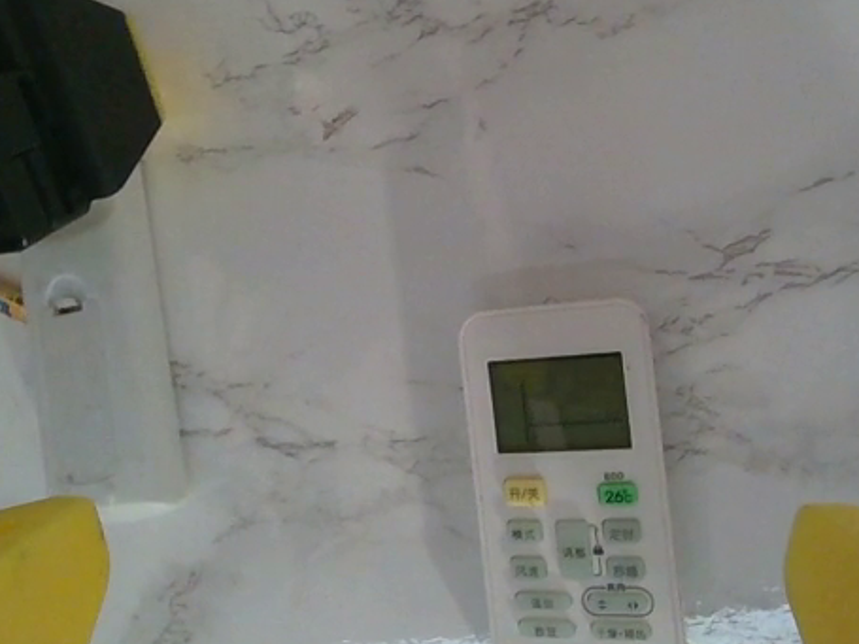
Prompt: In this picture, how far from the camera is the cream remote control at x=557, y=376, in inches? Digits only.
Response: 8.2

Prompt: Which way should I jog the tool to line it up with the cream remote control, left or right?
Response: right

